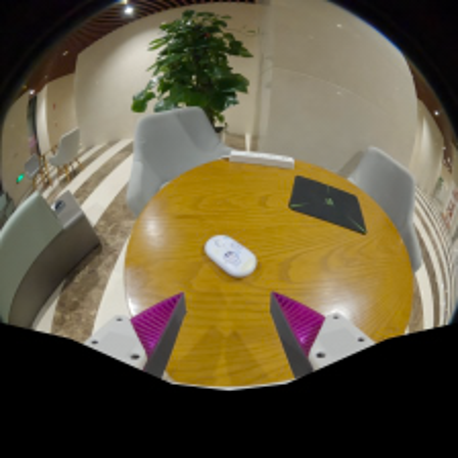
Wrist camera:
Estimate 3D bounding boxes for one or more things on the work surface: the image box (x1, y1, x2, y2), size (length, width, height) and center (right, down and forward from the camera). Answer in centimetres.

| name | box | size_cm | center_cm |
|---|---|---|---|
| white computer mouse | [204, 235, 258, 278] | [10.0, 5.2, 2.8] | [0.1, 5.2, 32.3] |

